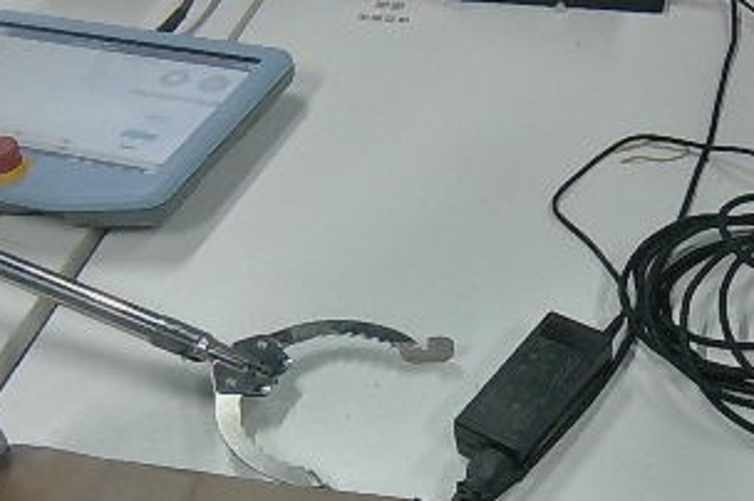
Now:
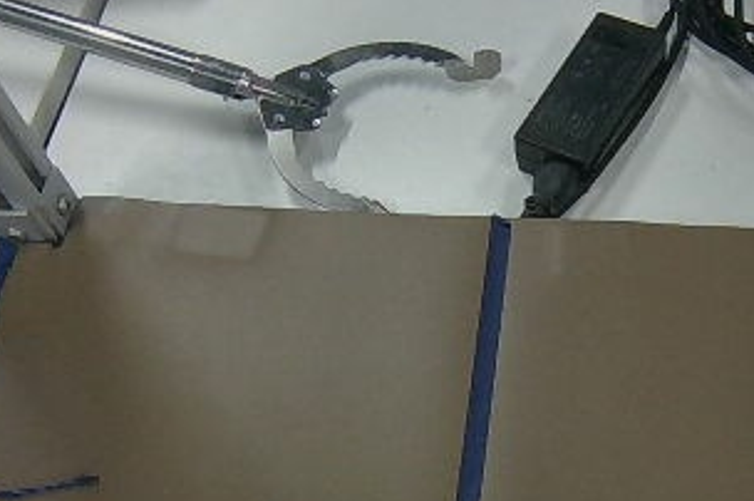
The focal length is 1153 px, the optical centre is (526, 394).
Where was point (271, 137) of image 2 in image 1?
[219, 400]
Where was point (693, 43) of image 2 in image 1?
[640, 347]
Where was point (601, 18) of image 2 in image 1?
[552, 317]
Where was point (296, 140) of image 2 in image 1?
[243, 404]
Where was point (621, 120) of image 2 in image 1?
[560, 414]
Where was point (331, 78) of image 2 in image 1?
[287, 349]
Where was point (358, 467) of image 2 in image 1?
out of view
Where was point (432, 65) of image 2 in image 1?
[388, 346]
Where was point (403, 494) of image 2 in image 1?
out of view
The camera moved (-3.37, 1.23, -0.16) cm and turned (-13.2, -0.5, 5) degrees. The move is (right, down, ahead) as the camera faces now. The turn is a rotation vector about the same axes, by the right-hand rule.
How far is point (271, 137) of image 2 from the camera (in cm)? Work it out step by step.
In image 1: (219, 400)
Lens distortion: small
Corrected for the turn = (219, 400) rotated by (13.2, 0.5, -5) degrees = (213, 158)
Shift in x = 213 - 271 = -58 px
Pixels from centre = 213 - 526 = -313 px
Depth = (focal length * move right - pixels from centre * move ahead) / shift = (1153 * (-3.37) - (-313) * (-0.16)) / (-58) = (-3885.61 - 50.08) / (-58) = -3935.69 / (-58) = 67.9 cm
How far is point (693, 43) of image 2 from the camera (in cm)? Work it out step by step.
In image 1: (640, 347)
Lens distortion: small
Corrected for the turn = (640, 347) rotated by (13.2, 0.5, -5) degrees = (638, 63)
Shift in x = 638 - 693 = -55 px
Pixels from centre = 638 - 526 = 112 px
Depth = (focal length * move right - pixels from centre * move ahead) / shift = (1153 * (-3.37) - 112 * (-0.16)) / (-55) = (-3885.61 - (-17.92)) / (-55) = -3867.69 / (-55) = 70.3 cm
